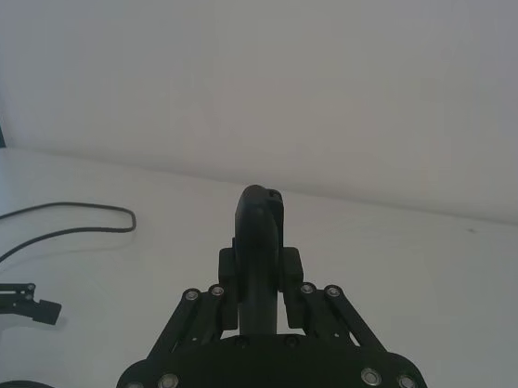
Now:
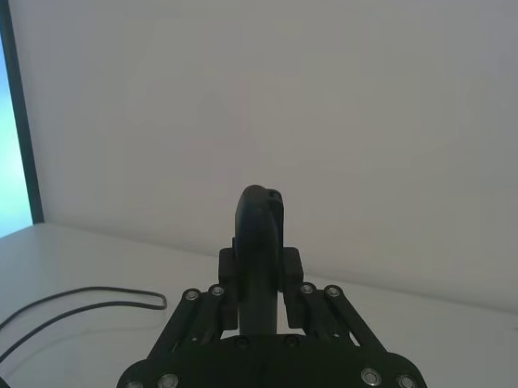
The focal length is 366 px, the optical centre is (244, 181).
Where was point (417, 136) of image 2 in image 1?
[390, 42]
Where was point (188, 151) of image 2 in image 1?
[154, 65]
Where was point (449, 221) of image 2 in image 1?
[418, 131]
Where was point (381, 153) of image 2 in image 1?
[353, 61]
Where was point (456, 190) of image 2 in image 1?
[426, 99]
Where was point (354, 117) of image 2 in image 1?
[326, 21]
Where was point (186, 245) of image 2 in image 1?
[156, 165]
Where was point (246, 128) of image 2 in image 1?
[214, 37]
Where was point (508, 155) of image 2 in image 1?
[479, 60]
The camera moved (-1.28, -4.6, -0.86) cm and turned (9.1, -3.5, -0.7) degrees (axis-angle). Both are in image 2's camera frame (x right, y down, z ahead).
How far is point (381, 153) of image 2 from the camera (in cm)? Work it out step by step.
Match in image 1: (353, 61)
Lens distortion: small
With the camera's turn undone = (353, 61) rotated by (-9.1, 3.5, 0.7) degrees = (374, 122)
Shift in y = 122 - 153 = -31 px
Pixels from centre = 122 - 181 = -59 px
Depth = (focal length * move down - pixels from centre * move ahead) / shift = (366 * (-4.6) - (-59) * (-0.86)) / (-31) = (-1683.6 - 50.74) / (-31) = -1734.34 / (-31) = 55.9 cm
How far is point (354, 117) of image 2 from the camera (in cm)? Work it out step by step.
Match in image 1: (326, 21)
Lens distortion: small
With the camera's turn undone = (326, 21) rotated by (-9.1, 3.5, 0.7) degrees = (346, 85)
Shift in y = 85 - 117 = -32 px
Pixels from centre = 85 - 181 = -96 px
Depth = (focal length * move down - pixels from centre * move ahead) / shift = (366 * (-4.6) - (-96) * (-0.86)) / (-32) = (-1683.6 - 82.56) / (-32) = -1766.16 / (-32) = 55.2 cm
